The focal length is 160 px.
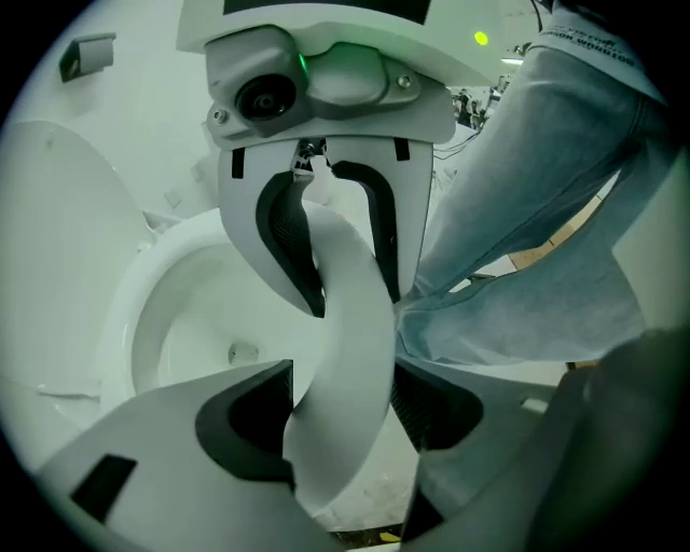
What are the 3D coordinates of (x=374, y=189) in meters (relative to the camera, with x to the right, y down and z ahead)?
(0.017, -0.051, 0.088)

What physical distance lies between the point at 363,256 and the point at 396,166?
61 millimetres

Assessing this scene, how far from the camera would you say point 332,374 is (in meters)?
0.062

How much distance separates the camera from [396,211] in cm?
9.1

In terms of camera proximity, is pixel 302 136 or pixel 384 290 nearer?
pixel 302 136

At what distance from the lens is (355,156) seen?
7.3 cm

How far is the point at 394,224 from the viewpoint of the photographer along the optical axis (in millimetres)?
96

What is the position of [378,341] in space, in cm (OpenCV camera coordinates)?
(1.4, 2.8, 6.6)

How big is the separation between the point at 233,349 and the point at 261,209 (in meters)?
0.472

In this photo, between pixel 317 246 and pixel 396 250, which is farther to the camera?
pixel 317 246

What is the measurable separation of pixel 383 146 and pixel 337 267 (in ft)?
0.260

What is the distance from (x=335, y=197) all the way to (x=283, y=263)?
109.0 centimetres

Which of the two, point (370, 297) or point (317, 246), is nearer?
point (370, 297)

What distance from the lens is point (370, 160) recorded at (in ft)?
0.243

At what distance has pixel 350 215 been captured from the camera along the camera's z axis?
3.324 feet

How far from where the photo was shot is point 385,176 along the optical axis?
79mm

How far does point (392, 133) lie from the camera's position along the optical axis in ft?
0.206

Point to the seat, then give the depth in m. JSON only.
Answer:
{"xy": [346, 355], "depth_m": 0.065}
